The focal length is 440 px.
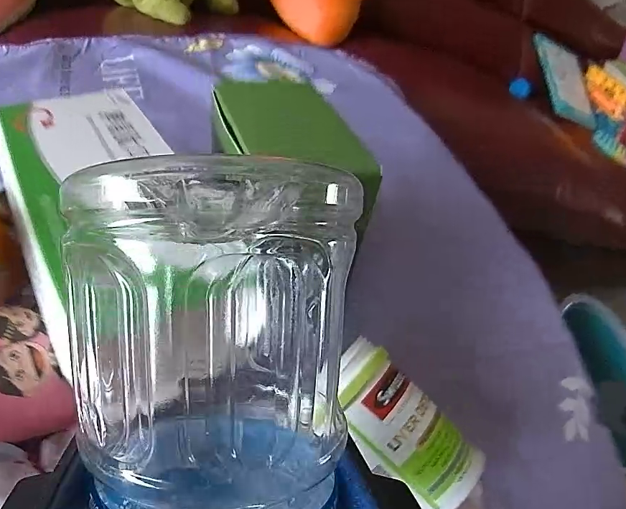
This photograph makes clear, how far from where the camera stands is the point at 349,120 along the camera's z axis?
1.457ft

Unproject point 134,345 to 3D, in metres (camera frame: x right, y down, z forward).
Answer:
(-0.031, 0.016, 0.071)

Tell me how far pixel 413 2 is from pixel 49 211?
3.741ft

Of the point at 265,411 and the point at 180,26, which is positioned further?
the point at 180,26

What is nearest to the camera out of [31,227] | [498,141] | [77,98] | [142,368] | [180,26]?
[142,368]

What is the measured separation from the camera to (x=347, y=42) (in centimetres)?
87.7

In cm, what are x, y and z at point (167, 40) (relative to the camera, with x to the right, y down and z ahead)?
(-15.9, -26.9, 47.5)

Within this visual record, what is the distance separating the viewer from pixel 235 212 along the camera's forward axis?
75mm

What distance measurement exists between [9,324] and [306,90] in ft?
0.654

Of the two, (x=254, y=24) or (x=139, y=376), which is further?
(x=254, y=24)

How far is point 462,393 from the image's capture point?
25.7cm

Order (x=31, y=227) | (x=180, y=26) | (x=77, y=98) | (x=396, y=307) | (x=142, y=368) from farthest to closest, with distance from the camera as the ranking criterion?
1. (x=180, y=26)
2. (x=396, y=307)
3. (x=77, y=98)
4. (x=31, y=227)
5. (x=142, y=368)

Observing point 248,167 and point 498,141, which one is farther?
point 498,141

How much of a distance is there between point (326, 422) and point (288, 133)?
153mm

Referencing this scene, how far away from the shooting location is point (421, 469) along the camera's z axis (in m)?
0.172

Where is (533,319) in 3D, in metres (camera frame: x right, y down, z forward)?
(0.186, 0.045, 0.331)

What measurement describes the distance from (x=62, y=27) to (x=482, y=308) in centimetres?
76.2

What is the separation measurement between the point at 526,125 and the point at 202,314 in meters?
0.984

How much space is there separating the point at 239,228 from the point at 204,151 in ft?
0.933

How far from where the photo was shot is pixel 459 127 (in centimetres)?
72.5

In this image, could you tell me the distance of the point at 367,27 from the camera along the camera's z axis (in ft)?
3.223

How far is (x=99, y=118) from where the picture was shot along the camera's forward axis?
189 mm

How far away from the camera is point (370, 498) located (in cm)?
8.2
